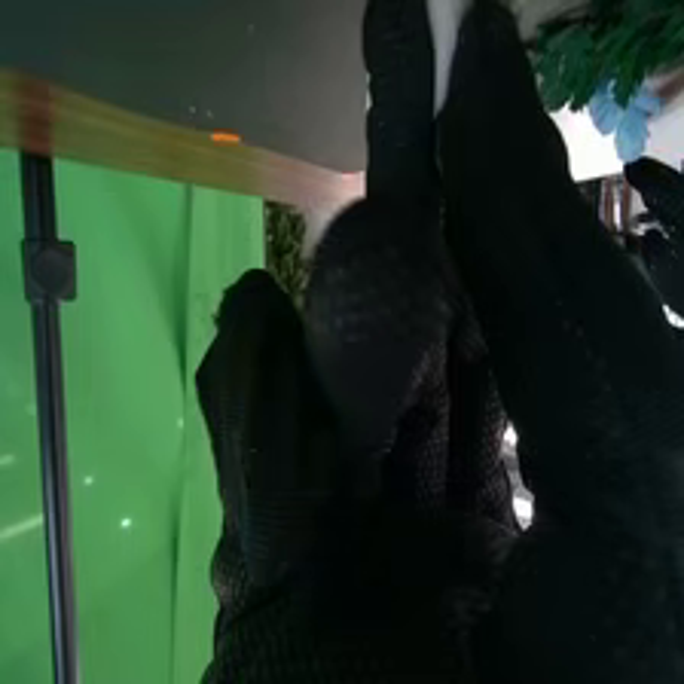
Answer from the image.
How far is the surface at (166, 386) away from the surface at (108, 248)?
A. 1.38 metres B. 0.66 metres C. 0.31 metres D. 0.15 metres

C

How far is the surface at (322, 190) away from the surface at (160, 206)?
A. 0.47 metres B. 0.98 metres

B

How far is the surface at (175, 654) away from the surface at (166, 621)?
A. 0.08 metres B. 0.04 metres C. 0.01 metres D. 0.02 metres

A

